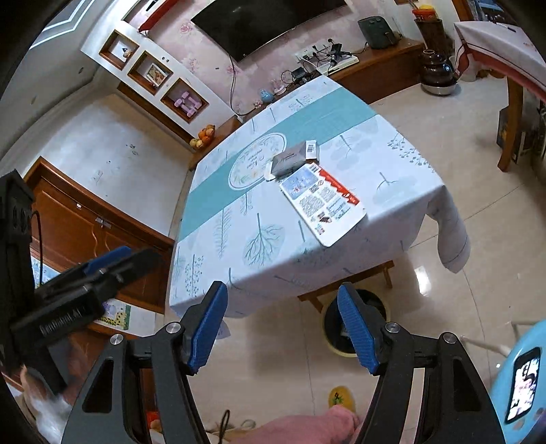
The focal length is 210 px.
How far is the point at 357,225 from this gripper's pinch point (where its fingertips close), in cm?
21.2

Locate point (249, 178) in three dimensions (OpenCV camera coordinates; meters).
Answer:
(-0.078, -0.142, 0.530)

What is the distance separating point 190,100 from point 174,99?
198 mm

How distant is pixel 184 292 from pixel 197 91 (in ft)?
7.100

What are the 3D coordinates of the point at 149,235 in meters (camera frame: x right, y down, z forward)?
(-1.720, 0.030, 2.395)

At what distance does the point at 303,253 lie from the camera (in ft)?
1.103

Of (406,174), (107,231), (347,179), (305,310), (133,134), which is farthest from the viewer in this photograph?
(133,134)

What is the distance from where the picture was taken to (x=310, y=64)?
5.014 ft

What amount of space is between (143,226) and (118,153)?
1.249 m

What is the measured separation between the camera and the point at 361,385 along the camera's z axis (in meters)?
0.684

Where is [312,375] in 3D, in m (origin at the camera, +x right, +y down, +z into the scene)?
(0.154, 0.684, 0.839)

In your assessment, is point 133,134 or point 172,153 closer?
point 133,134

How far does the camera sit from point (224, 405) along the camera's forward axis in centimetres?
98.0

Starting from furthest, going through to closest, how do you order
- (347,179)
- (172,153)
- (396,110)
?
1. (172,153)
2. (396,110)
3. (347,179)

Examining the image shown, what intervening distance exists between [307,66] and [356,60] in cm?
55.2

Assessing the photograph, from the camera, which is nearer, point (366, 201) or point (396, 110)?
point (366, 201)

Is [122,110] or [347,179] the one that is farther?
[122,110]

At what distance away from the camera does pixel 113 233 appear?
208.4 centimetres

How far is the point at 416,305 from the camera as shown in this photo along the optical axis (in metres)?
0.711

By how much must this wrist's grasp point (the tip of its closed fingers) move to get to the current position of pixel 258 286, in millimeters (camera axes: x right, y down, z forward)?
(-43, 69, 276)

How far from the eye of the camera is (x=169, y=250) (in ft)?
8.492

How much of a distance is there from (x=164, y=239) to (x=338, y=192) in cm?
276.6

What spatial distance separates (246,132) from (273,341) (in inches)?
40.19

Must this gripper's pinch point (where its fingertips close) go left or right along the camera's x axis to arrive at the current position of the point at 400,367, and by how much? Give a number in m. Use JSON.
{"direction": "right", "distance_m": 0.040}

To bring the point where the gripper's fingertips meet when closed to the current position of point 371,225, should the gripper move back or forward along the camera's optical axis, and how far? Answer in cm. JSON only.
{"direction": "forward", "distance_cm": 16.8}

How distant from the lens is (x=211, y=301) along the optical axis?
95 millimetres

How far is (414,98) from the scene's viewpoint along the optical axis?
3.971ft
